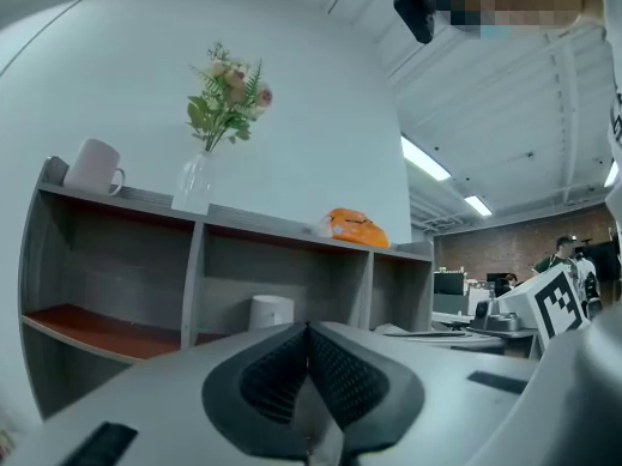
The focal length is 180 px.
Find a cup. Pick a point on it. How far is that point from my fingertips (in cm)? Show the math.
Where the fingertips would meet: pixel (321, 312), depth ≈ 11.0 cm
Cup: pixel (273, 312), depth ≈ 29.3 cm
Ahead = object depth - fingertip depth = 29.3 - 11.0 = 18.3 cm
Right of the fingertips ≈ -6.9 cm
Down from the fingertips ≈ 8.9 cm
Distance = sqrt(ahead^2 + right^2 + down^2) = sqrt(18.3^2 + (-6.9)^2 + 8.9^2) = 21.5 cm
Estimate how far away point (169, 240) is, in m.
0.30
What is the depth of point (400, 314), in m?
0.51
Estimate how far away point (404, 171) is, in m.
0.70
